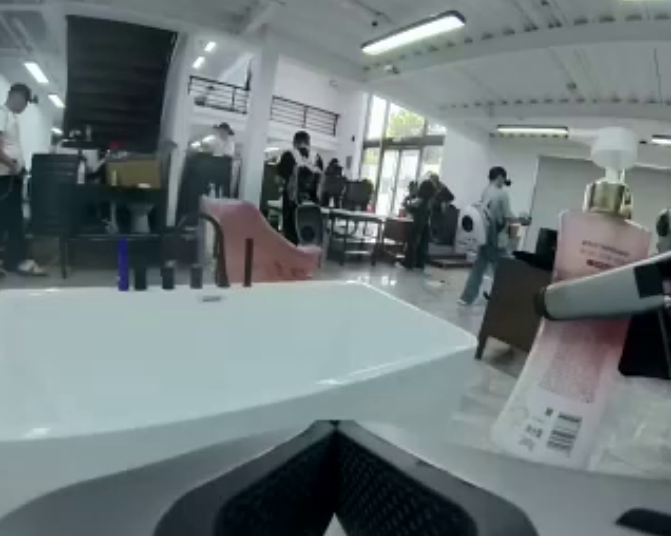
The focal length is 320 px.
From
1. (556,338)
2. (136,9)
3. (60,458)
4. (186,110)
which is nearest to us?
(556,338)

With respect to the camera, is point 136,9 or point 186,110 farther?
point 186,110

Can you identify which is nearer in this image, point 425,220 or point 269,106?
point 269,106

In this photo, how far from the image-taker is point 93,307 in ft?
2.974

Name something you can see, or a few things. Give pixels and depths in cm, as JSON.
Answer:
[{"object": "bottle", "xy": [581, 353], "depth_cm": 19.0}, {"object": "bathtub", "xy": [184, 353], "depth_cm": 108.6}]

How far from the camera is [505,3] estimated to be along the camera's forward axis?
6.825 ft

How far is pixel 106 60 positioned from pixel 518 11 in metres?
4.623

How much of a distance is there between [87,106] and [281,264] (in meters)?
4.085

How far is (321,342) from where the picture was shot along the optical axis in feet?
4.666

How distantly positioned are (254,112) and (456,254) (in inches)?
160.73

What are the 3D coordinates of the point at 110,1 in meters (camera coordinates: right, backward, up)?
(-2.248, -2.194, 2.675)

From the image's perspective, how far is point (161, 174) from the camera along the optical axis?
3.131m

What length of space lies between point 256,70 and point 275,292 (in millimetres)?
3274

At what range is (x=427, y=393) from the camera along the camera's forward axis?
875 millimetres

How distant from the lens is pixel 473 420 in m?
1.537

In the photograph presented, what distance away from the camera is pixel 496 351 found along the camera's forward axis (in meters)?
2.344

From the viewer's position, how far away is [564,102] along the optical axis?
12.004 feet

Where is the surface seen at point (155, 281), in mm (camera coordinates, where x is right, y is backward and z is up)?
(-1695, -2758, -136)
